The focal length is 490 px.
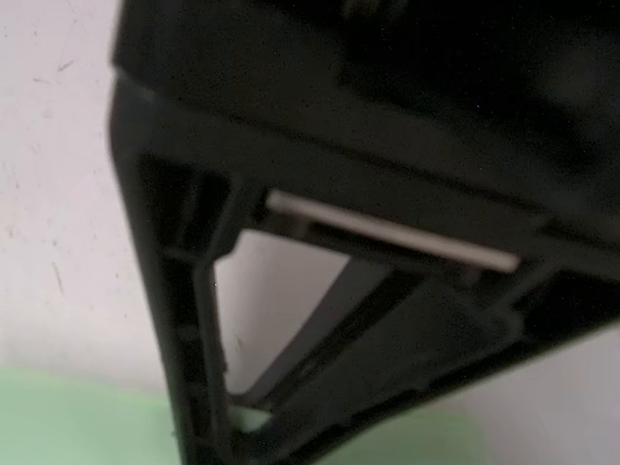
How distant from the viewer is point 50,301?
0.354 ft

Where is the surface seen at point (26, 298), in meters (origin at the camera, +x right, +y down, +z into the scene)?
(-0.068, 0.015, 0.106)

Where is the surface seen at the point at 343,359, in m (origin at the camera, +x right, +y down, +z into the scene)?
(0.004, 0.020, 0.085)

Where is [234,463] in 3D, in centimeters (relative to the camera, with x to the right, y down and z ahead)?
(-1.4, 3.9, 8.9)

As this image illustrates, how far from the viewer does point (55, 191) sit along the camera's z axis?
12.4 centimetres

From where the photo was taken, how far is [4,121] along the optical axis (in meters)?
0.132

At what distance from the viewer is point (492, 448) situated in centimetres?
12.3

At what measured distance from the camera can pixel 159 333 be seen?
67mm

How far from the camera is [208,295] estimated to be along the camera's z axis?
0.208ft

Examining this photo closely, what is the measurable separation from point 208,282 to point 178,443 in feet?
0.123

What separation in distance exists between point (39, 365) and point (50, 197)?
0.044 metres

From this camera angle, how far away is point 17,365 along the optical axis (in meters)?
0.098

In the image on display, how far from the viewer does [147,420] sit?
10.1cm

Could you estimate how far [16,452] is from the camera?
88 mm
